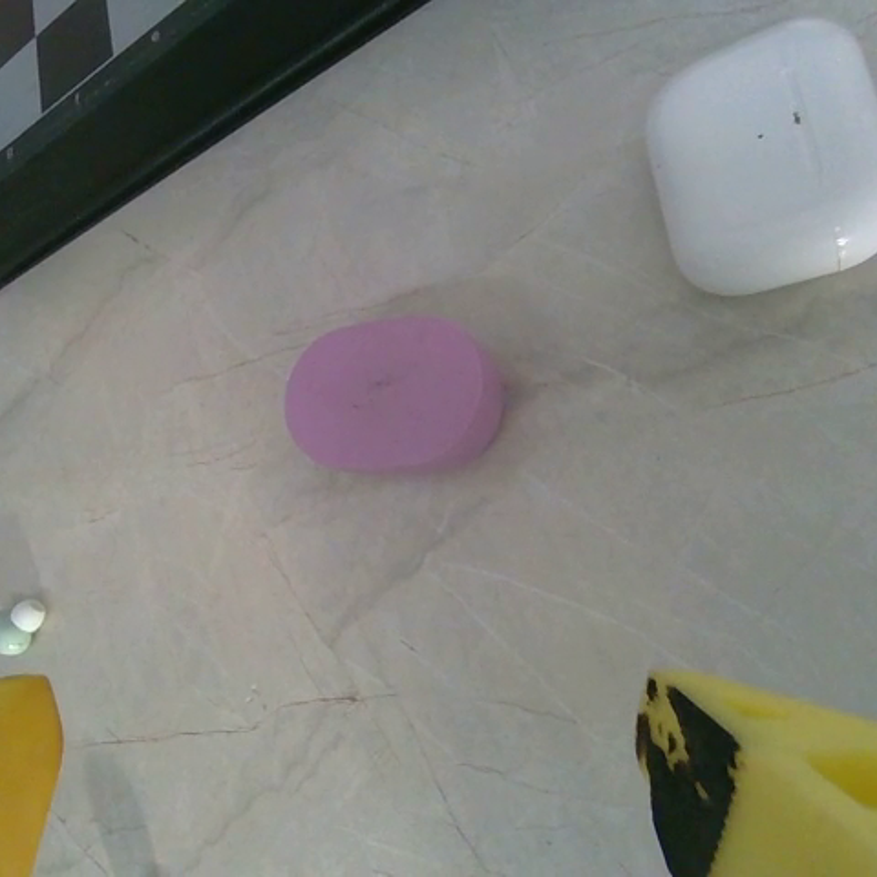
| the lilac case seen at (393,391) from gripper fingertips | 4.1 inches. |
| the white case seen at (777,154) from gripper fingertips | 5.8 inches. |
